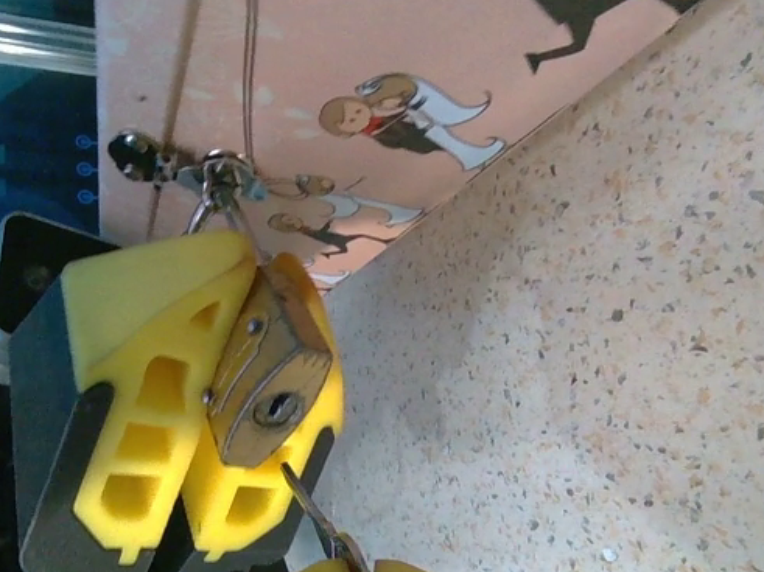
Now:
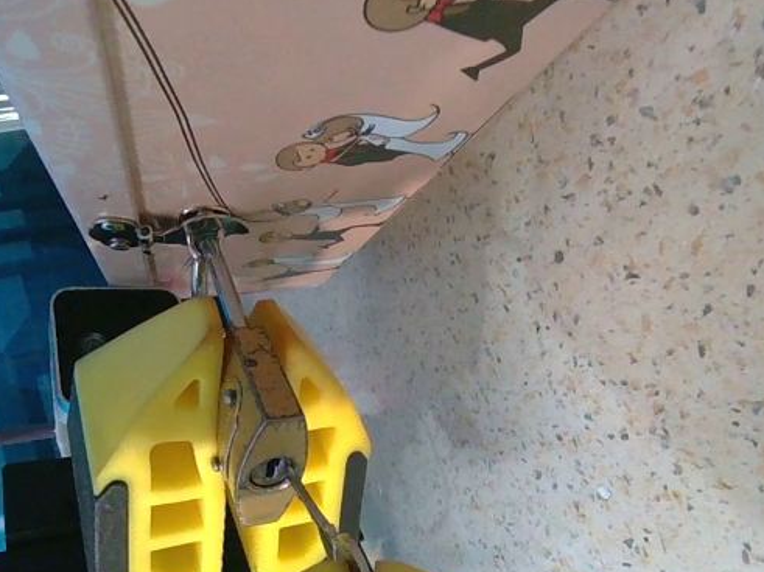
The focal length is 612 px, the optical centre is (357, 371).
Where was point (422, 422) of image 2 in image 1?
[406, 450]
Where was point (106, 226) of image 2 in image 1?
moved
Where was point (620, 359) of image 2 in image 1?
[663, 426]
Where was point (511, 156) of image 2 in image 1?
[587, 208]
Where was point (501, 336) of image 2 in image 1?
[528, 381]
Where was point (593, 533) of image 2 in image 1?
out of view
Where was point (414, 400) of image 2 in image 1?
[403, 427]
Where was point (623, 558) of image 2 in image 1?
out of view
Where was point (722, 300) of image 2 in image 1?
out of view
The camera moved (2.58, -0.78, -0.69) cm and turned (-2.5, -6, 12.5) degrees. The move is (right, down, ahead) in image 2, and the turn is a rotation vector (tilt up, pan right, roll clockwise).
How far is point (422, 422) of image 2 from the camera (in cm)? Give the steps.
Match in image 1: (406, 450)
Lens distortion: small
With the camera's turn undone = (406, 450) rotated by (2.5, 6, -12.5) degrees = (484, 405)
Shift in x = 484 − 422 = 62 px
Pixels from centre = 484 − 357 = 127 px
Depth = (focal length × move right − pixels from centre × move ahead) / shift = (612 × 2.58 − 127 × (-0.69)) / 62 = (1578.96 − (-87.63)) / 62 = 1666.59 / 62 = 26.9 cm
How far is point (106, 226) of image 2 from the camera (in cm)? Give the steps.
Match in image 1: it moved, so can't triangulate
Depth ≈ 14.4 cm
